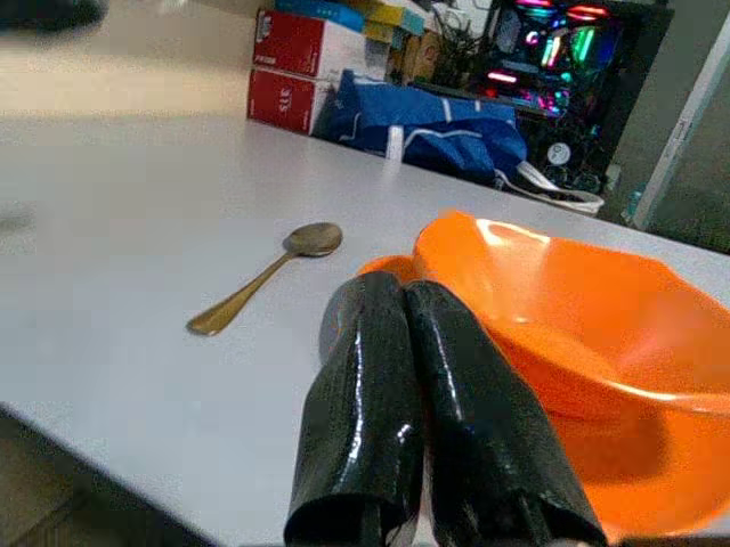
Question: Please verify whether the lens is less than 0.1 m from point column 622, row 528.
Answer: No.

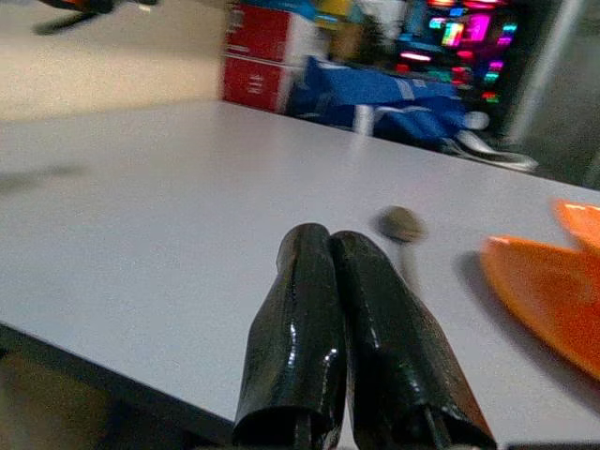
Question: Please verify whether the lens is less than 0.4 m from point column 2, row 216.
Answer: Yes.

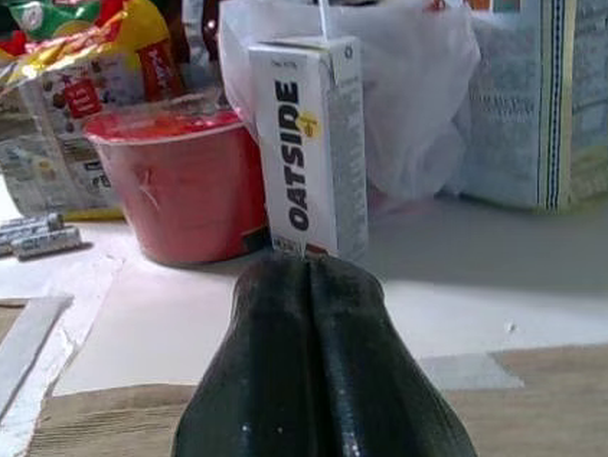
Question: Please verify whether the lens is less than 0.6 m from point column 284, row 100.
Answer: Yes.

